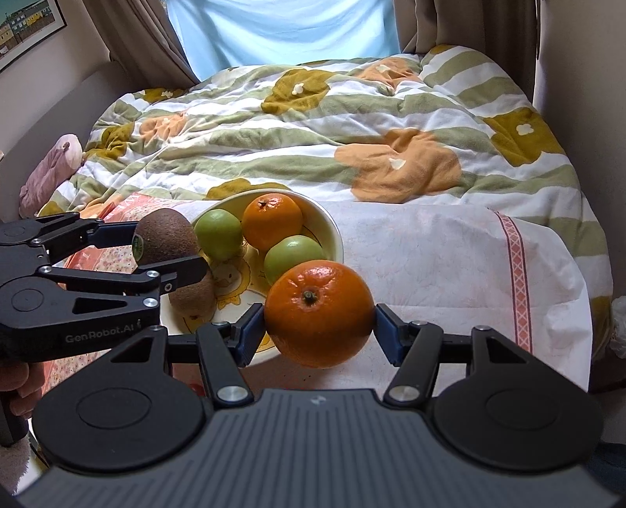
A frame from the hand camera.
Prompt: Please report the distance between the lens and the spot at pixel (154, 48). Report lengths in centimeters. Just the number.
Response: 112

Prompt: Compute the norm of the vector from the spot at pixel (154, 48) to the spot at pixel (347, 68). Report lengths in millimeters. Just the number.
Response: 1054

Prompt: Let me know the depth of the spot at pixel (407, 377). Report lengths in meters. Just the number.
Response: 0.06

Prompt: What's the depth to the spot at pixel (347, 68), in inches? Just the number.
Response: 39

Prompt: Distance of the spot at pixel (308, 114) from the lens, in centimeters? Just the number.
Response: 78

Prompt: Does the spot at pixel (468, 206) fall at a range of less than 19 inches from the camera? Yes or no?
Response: yes

